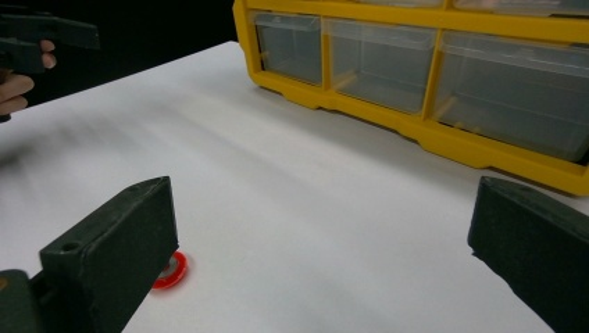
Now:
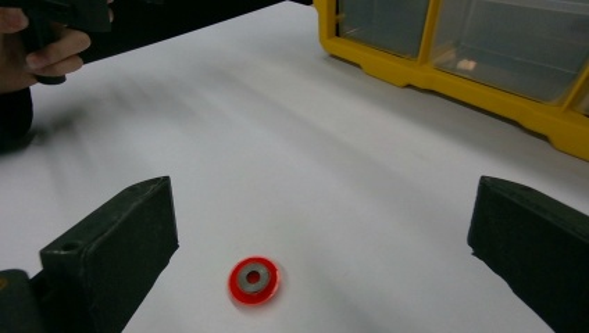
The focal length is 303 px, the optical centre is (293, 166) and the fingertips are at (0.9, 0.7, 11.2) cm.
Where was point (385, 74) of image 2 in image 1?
[301, 99]
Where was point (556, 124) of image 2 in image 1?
[420, 130]
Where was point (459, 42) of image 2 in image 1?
[359, 71]
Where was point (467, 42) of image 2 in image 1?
[365, 70]
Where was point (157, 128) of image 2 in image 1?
[99, 157]
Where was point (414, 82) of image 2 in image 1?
[322, 104]
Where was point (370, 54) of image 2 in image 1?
[289, 84]
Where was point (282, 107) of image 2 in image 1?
[212, 132]
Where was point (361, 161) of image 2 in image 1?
[272, 172]
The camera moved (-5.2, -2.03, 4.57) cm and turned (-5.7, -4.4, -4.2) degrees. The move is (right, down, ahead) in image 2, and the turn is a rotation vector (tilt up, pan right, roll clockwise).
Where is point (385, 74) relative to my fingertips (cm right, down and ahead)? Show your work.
Same point in image 1: (301, 99)
Lens distortion: small
With the camera's turn undone = (301, 99) rotated by (5.7, 4.4, 4.2) degrees = (331, 68)
Parallax in x = 331 - 385 = -54 px
Pixels from centre = 331 - 293 = 38 px
Depth = (focal length * move right - pixels from centre * move ahead) / parallax = (303 * (-5.2) - 38 * 4.57) / (-54) = (-1575.6 - 173.66) / (-54) = -1749.26 / (-54) = 32.4 cm
Right of the camera = (x - centre x) * depth / focal length = (385 - 293) * 32.4 / 303 = 9.8 cm
Down from the camera = (y - centre y) * depth / focal length = (74 - 166) * 32.4 / 303 = -9.8 cm
Offset = (right, down, depth) - fingertips = (9.8, -9.8, 32.4) - (0.9, 0.7, 11.2) = (8.9, -10.5, 21.2) cm
Between the fingers? no
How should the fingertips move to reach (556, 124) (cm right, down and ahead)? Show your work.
Same point in image 1: (420, 130)
Lens distortion: small
With the camera's turn undone = (420, 130) rotated by (5.7, 4.4, 4.2) degrees = (454, 108)
Parallax in x = 454 - 556 = -102 px
Pixels from centre = 454 - 293 = 161 px
Depth = (focal length * move right - pixels from centre * move ahead) / parallax = (303 * (-5.2) - 161 * 4.57) / (-102) = (-1575.6 - 735.77) / (-102) = -2311.37 / (-102) = 22.7 cm
Right of the camera ≈ 19.9 cm
Down from the camera ≈ -3.2 cm
Offset = (right, down, depth) - fingertips = (19.9, -3.2, 22.7) - (0.9, 0.7, 11.2) = (19.0, -3.9, 11.5) cm
Between the fingers? no
